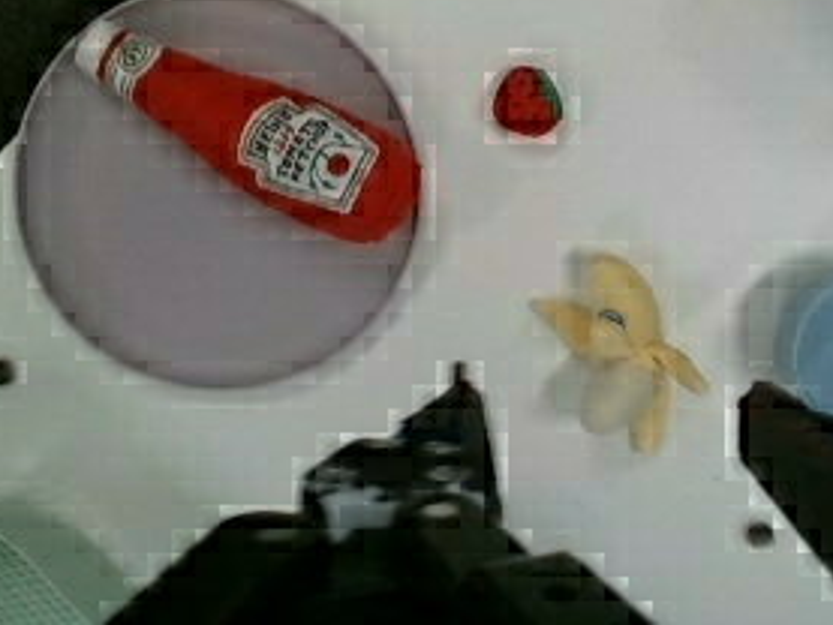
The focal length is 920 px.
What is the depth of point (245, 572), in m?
0.095
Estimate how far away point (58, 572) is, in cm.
57.0
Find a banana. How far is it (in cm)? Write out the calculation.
Position in the image: (617, 347)
Edges: (572, 278), (663, 434)
Size in pixels = sqrt((663 - 572)^2 + (434 - 278)^2) = 181 px
Real size: about 11.3 cm
Depth = focal length * real size / size in pixels = 920 * 11.3 / 181 = 57.4 cm
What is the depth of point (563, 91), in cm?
58.0
